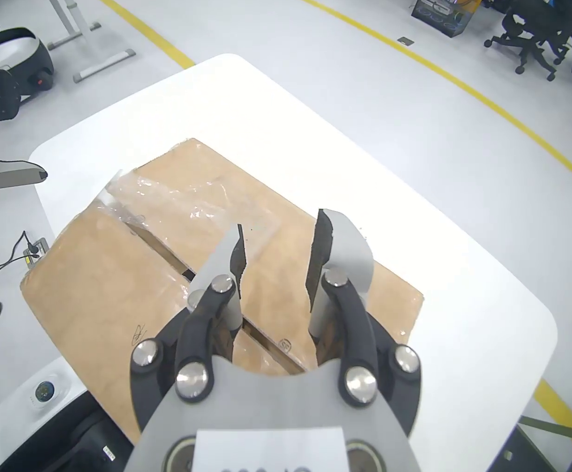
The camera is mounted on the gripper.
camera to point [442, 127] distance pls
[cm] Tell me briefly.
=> About 139.9 centimetres.
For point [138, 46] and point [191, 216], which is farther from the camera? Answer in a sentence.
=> Point [138, 46] is further away.
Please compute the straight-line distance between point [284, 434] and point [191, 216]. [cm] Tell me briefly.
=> Looks like 20.8 centimetres.
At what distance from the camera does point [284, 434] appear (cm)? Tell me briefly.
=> Somewhere near 4.8 centimetres.
